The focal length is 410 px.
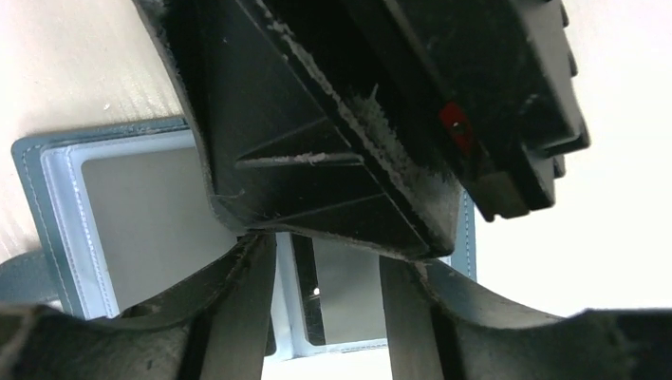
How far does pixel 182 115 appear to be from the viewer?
0.454 ft

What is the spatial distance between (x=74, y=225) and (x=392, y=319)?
11.6 centimetres

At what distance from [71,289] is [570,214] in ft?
0.65

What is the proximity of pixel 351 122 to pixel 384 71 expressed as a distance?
0.01m

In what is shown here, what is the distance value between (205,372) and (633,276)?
190 mm

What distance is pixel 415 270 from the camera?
9.6 centimetres

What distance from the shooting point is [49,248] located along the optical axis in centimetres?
14.6

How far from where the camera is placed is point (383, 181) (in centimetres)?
7.4

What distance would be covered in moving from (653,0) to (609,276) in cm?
11.2

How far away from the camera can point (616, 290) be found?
18.1cm

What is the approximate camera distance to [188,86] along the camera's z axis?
0.259 feet

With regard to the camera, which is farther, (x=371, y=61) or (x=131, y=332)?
(x=371, y=61)

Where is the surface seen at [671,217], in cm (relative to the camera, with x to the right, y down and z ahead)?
(14.3, 1.1, 17.5)

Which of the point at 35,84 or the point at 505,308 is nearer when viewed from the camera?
the point at 505,308

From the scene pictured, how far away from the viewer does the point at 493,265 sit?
0.562 feet

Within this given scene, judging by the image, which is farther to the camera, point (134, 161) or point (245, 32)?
point (134, 161)

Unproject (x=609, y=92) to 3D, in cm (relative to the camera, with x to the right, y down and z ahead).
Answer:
(10.6, -3.8, 15.7)

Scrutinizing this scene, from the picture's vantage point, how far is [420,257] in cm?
8.7

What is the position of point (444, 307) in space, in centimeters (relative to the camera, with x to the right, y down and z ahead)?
(2.0, 2.1, 7.5)

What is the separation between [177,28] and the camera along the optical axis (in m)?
0.07

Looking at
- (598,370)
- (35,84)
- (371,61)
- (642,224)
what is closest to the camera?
(598,370)

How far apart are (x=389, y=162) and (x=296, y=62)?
23 mm

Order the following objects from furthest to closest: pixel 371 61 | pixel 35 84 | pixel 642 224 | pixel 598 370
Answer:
pixel 642 224, pixel 35 84, pixel 371 61, pixel 598 370
